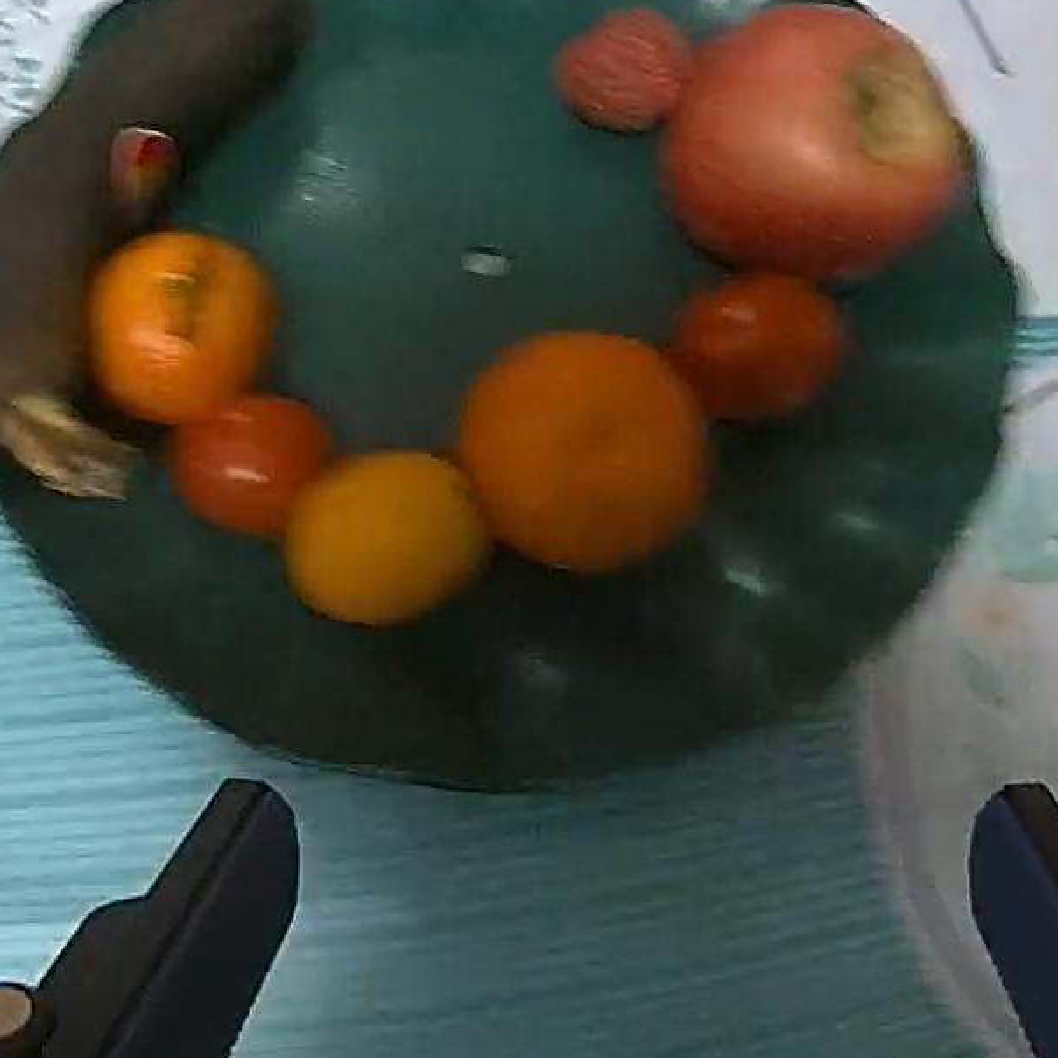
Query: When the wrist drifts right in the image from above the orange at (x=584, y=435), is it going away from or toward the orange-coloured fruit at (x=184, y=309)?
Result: Away from
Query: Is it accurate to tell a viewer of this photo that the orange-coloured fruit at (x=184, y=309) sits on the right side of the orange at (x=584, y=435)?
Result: No
